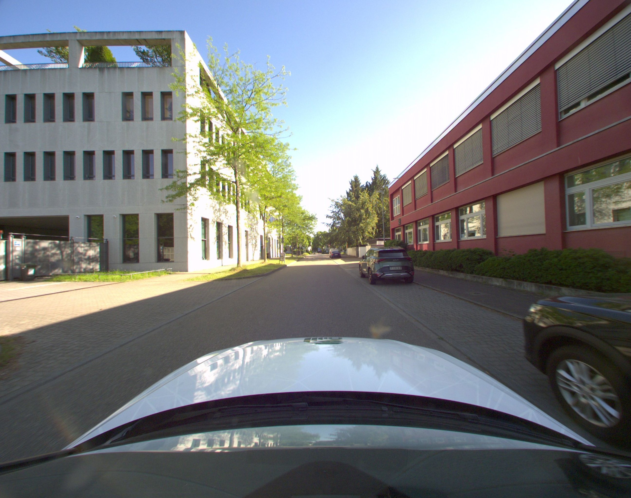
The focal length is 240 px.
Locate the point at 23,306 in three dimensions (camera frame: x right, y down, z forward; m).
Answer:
(-8.70, 1.69, 6.91)

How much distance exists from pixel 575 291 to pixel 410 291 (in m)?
5.95

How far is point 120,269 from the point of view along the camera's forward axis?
59.5ft

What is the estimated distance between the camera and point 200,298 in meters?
8.00

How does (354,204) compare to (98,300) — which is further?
(354,204)

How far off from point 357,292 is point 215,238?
18783 mm

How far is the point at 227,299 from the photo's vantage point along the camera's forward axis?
7793 mm

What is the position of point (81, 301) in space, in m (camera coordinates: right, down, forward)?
(-7.56, 1.68, 7.48)

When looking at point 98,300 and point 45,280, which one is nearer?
point 98,300

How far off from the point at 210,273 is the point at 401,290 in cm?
1245

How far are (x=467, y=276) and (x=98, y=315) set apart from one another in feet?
42.2

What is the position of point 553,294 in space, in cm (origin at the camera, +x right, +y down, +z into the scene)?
(238, 47, 241)

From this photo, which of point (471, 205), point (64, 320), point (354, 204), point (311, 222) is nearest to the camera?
point (64, 320)

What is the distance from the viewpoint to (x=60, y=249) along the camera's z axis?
14781mm

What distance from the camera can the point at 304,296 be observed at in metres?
7.78

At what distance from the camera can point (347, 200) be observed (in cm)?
4277

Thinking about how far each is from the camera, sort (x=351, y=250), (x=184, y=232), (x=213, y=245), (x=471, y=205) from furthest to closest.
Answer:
(x=351, y=250) → (x=213, y=245) → (x=184, y=232) → (x=471, y=205)

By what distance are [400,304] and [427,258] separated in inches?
347

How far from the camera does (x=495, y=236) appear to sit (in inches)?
431

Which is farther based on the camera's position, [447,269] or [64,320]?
[447,269]

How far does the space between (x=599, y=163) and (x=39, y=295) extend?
19135 millimetres

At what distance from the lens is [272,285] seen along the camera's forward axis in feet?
35.0

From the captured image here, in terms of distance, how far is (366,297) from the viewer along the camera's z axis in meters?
7.54
